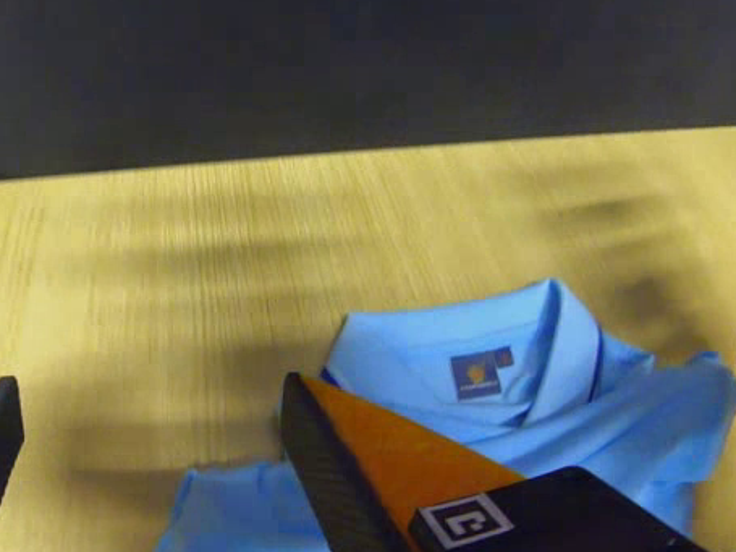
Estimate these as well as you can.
Has point x=71, y=301 got more than 0.6 m of space between it and the camera?
Answer:
No.
I'm wondering how far point x=71, y=301 is from point x=544, y=131.
Answer:
0.383 m.
Less than 0.5 m between the lens and point x=418, y=204?
Answer:
Yes.
Which of these two is further from the camera: point x=346, y=535, point x=544, y=131?
Answer:
Point x=544, y=131.
What is the distance between point x=104, y=34 and point x=83, y=476, measured point to point?
Answer:
0.270 m.
Is point x=105, y=407 less than 0.11 m away from where the picture was taken?
Answer:
No.
Find the distance between point x=83, y=476 and the camera.
Answer:
0.214 m.
What's the camera's distance to point x=104, y=34?
Answer:
0.225 m.
